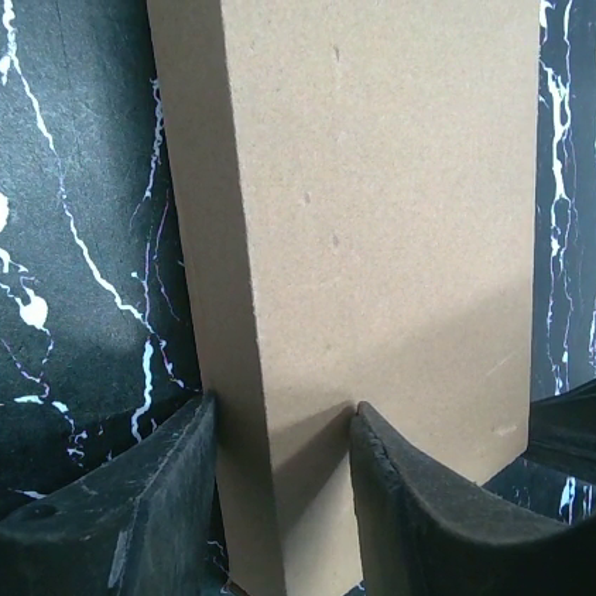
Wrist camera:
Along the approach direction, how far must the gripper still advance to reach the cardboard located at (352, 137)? around 0.039 m
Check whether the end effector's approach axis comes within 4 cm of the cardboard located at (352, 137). no
